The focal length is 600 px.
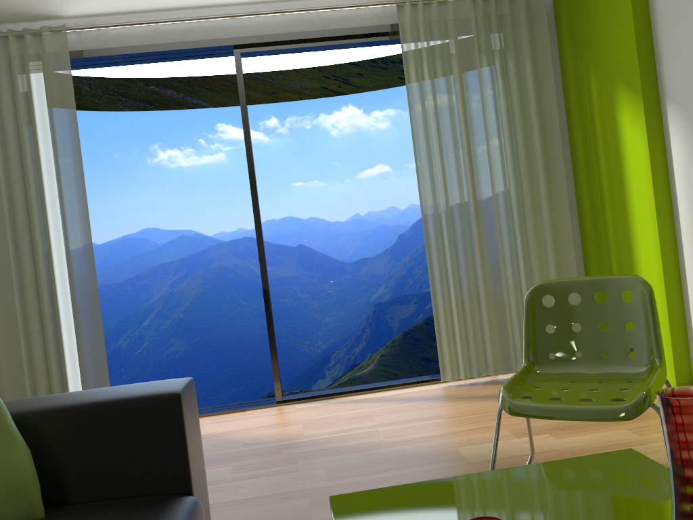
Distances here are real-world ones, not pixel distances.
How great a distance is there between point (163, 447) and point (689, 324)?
115 inches

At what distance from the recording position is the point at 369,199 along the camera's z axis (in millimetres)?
10246

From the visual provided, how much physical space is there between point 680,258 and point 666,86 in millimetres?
948

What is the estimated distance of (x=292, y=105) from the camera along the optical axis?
10.2m

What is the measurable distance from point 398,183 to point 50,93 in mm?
6978

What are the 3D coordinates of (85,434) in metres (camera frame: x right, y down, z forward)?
(-0.72, 0.48, 1.66)

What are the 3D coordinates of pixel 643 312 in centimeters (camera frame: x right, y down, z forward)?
(102, 18, 207)

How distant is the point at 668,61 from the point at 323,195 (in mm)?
7339

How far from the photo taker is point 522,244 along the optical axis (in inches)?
159

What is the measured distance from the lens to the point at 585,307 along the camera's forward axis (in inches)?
87.2

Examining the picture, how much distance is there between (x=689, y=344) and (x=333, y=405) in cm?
211

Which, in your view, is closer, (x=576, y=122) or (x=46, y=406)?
(x=46, y=406)

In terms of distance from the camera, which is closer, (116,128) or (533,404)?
(533,404)

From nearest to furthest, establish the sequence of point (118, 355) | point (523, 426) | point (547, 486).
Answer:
point (547, 486) → point (523, 426) → point (118, 355)

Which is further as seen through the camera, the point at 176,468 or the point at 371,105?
the point at 371,105

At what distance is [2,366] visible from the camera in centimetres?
372

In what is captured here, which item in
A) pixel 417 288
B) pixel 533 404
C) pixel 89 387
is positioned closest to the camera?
pixel 533 404

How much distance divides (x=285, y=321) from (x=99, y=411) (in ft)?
28.1

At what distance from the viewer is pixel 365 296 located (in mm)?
10272

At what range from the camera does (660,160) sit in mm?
3348

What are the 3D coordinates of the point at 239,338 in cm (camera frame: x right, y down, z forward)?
(-179, 131, 1006)

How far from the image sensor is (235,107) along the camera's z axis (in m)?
10.1

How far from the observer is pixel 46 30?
3.76 metres
